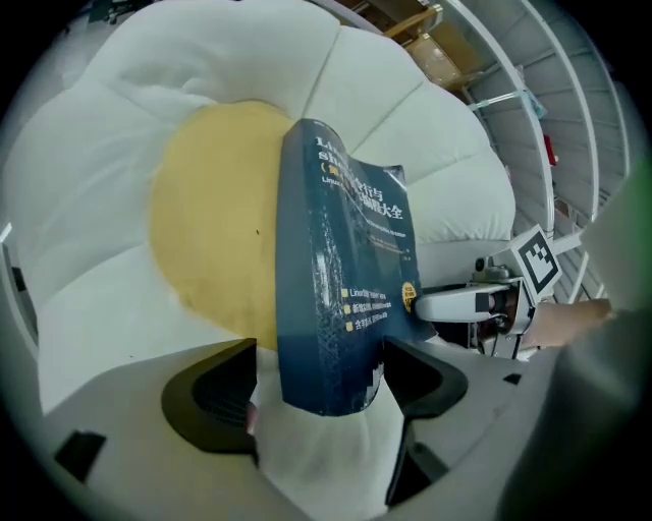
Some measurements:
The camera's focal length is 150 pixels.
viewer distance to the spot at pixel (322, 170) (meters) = 0.10
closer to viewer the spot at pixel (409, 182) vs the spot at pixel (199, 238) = spot at pixel (199, 238)
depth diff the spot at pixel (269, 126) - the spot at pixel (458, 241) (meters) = -0.10
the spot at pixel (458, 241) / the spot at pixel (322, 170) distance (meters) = 0.32
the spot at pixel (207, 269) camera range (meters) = 0.10
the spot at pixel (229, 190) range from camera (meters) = 0.12
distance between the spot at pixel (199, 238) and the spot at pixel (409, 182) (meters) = 0.37
